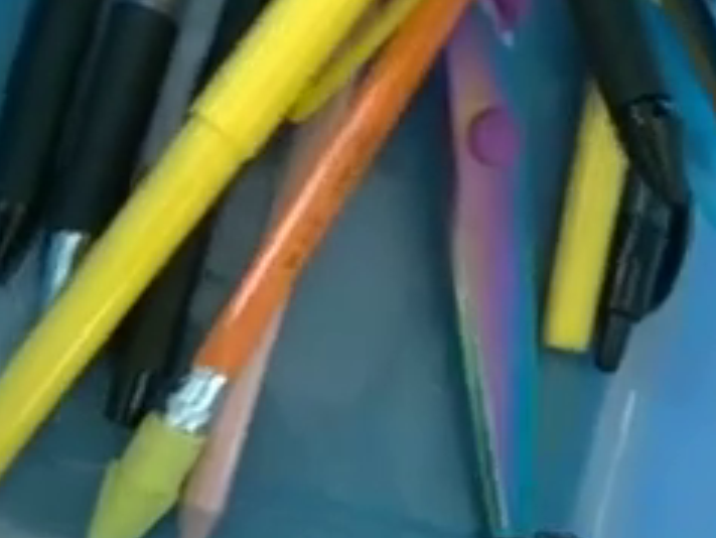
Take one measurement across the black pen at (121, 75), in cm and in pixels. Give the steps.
Actual size ≈ 1.2 cm
Endpoints: (87, 65), (162, 88)
Size in pixels = √((162 - 87)² + (88 - 65)²) = 78 px
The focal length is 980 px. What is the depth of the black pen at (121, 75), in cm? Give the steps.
Depth = focal length · actual size / size in pixels = 980 · 1.2 / 78 = 15.1 cm
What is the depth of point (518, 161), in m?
0.187
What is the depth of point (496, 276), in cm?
18.5
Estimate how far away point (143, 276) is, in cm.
15.2
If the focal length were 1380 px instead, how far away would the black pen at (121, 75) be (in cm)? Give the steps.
Depth = focal length · actual size / size in pixels = 1380 · 1.2 / 78 = 21.2 cm
